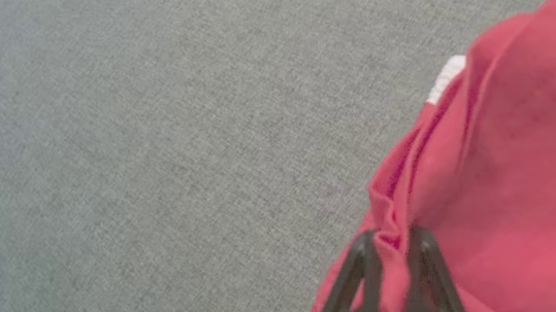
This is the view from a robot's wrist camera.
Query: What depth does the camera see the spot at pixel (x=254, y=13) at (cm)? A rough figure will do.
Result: 25 centimetres
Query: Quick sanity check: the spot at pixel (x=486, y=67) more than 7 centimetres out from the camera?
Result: Yes
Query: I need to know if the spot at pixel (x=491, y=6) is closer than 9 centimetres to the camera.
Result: No
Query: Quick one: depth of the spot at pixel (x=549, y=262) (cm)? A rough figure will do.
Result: 12 centimetres
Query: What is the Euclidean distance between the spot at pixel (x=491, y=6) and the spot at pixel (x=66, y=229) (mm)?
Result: 203 millimetres
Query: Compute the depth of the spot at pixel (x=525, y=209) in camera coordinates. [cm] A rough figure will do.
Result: 13 centimetres
